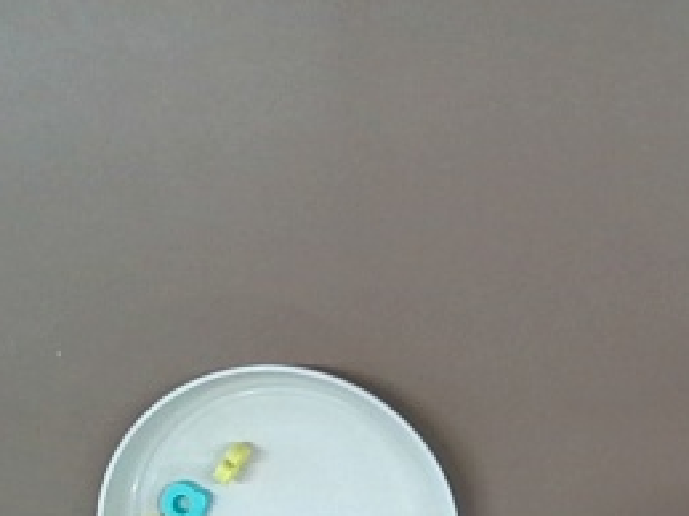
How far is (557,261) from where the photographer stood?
537mm

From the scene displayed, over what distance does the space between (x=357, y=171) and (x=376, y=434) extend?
0.461 feet

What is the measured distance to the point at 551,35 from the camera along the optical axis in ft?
1.721

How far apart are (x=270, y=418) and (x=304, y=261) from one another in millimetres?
88

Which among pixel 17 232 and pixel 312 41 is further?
pixel 17 232

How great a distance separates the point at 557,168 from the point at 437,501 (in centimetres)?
18.8

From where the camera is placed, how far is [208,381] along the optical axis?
1.812ft

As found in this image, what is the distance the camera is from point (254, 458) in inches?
22.50

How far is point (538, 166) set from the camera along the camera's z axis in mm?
533

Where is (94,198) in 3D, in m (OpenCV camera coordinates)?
(-0.129, -0.029, 0.570)

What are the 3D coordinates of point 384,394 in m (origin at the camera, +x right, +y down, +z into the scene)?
(0.022, 0.075, 0.559)

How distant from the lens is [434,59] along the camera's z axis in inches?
21.05

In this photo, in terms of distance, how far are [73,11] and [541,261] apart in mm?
269

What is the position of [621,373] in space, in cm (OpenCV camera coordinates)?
(14.8, 6.1, 53.8)

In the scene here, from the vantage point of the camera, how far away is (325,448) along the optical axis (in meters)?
0.564

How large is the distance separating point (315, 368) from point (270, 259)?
0.206ft

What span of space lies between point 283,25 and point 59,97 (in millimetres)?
122

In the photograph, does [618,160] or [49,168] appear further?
[49,168]

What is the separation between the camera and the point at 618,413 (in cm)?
54.0

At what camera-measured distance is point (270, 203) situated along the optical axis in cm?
55.6

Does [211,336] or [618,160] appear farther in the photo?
[211,336]
